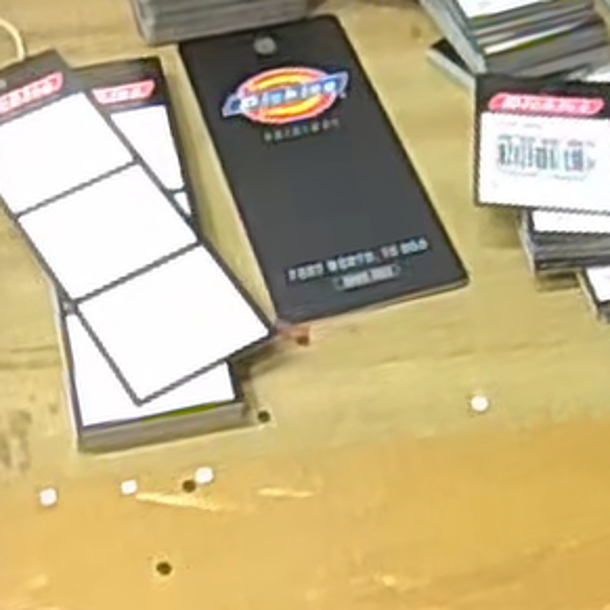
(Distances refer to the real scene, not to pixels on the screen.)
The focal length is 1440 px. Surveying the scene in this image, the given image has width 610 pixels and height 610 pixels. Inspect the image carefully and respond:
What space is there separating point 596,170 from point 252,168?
0.297 feet

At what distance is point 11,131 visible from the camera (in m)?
0.38

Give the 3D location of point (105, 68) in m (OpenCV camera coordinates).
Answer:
(-0.056, -0.066, 0.397)

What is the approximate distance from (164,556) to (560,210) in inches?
5.08

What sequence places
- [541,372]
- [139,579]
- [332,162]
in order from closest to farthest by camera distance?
[139,579] → [541,372] → [332,162]

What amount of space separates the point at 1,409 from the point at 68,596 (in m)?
0.05

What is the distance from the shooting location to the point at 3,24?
1.375ft

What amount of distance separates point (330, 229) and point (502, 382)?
6.2cm

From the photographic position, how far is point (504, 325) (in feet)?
1.16

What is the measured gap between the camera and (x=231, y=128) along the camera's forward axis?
15.44 inches

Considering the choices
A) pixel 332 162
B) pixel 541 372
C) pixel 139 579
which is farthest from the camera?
pixel 332 162

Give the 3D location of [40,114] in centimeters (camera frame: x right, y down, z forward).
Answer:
(-7.1, -5.1, 38.4)

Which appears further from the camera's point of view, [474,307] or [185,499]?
[474,307]

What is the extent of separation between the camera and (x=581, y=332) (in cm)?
35.1

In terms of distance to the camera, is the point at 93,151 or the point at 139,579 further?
the point at 93,151

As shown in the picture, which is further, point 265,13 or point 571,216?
point 265,13

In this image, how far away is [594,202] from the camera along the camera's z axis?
0.36m

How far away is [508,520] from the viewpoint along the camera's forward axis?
0.32m

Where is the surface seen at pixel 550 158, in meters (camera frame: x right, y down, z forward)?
(0.063, -0.038, 0.368)

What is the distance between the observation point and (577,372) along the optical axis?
1.127ft

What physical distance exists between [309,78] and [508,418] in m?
0.12

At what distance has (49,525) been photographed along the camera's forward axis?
31.8cm

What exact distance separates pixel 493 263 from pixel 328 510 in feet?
0.27
